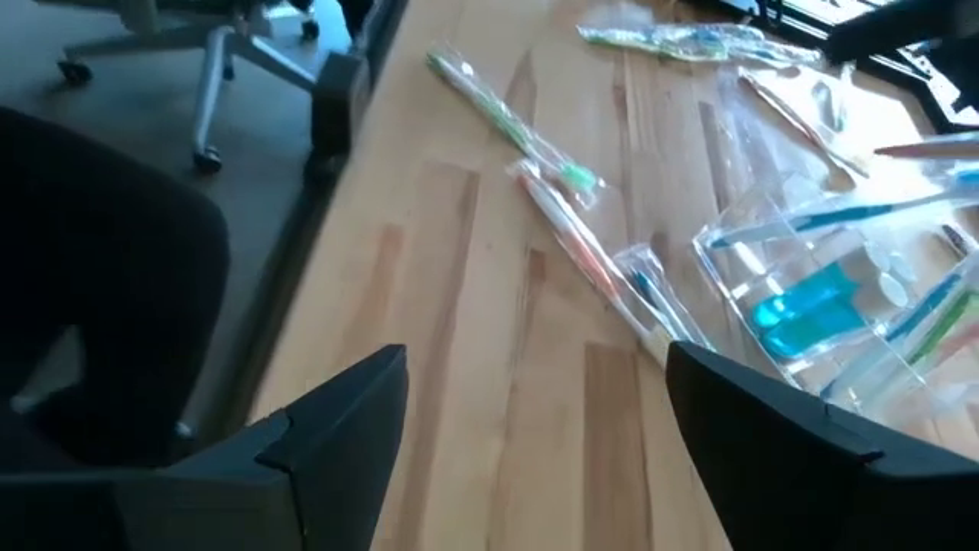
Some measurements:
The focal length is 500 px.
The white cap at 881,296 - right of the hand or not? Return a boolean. true
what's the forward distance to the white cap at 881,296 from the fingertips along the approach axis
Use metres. It's 0.189 m.
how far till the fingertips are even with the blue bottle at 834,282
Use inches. It's 8.4 in.
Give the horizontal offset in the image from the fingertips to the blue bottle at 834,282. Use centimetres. 21.5 cm to the right, roughly.
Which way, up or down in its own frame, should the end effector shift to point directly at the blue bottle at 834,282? Move down.
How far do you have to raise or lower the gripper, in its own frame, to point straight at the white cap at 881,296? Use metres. Shift 0.066 m down.
